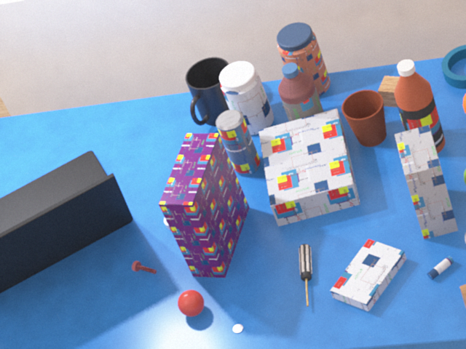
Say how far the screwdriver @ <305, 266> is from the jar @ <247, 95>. 1.3 feet
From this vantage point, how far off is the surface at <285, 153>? 9.3 feet
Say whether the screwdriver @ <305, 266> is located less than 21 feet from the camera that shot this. yes
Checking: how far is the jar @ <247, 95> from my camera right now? 9.5 feet
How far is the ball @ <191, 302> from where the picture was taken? 8.7 feet
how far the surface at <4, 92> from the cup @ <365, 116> 3.1 feet
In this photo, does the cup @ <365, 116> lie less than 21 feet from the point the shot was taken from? yes
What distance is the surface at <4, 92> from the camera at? 11.2 feet
